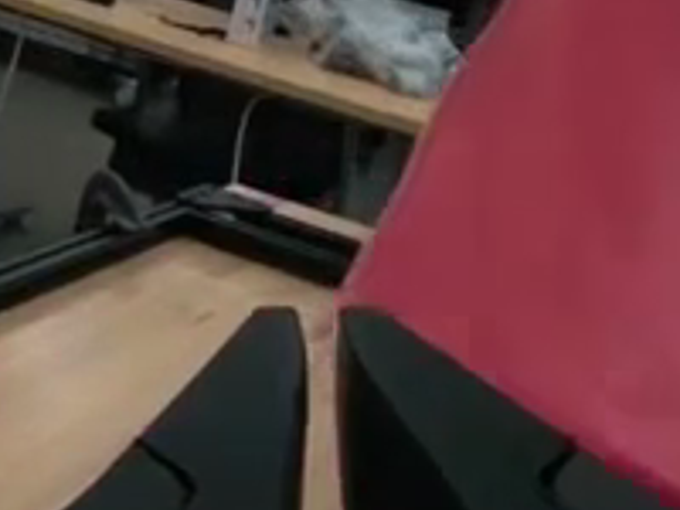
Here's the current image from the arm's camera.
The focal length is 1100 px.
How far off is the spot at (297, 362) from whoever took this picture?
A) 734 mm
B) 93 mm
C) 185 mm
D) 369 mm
B
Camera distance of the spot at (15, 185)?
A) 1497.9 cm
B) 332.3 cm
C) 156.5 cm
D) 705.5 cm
B
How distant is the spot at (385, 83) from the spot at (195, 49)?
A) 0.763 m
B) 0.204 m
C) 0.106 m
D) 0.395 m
D
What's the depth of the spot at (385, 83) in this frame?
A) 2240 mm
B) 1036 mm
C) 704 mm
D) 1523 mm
A
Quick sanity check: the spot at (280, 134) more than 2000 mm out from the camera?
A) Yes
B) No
A
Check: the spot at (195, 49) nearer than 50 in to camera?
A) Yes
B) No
B
